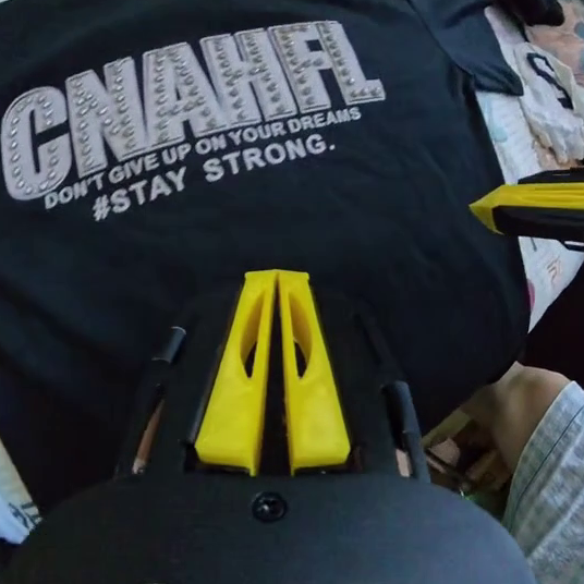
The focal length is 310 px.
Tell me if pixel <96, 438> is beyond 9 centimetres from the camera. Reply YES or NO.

YES

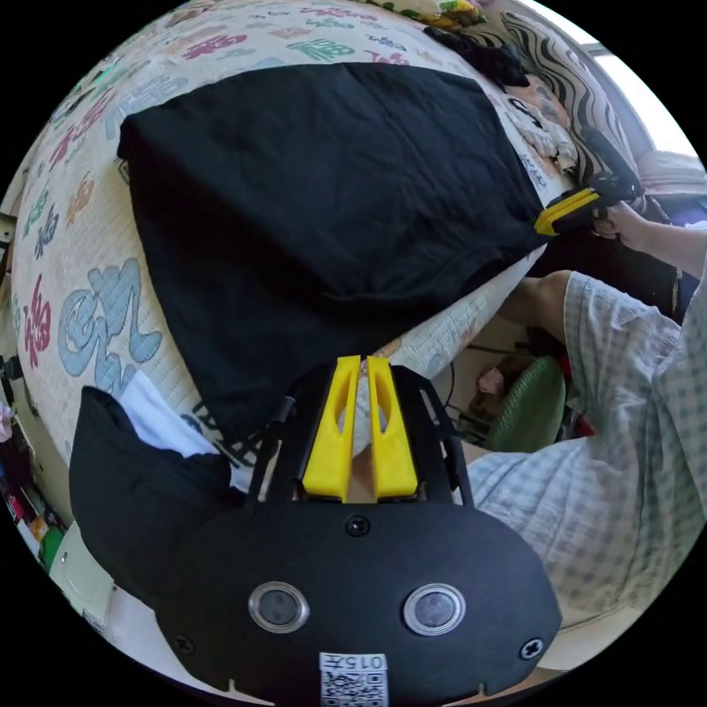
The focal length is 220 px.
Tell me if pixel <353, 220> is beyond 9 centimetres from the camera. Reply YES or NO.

YES

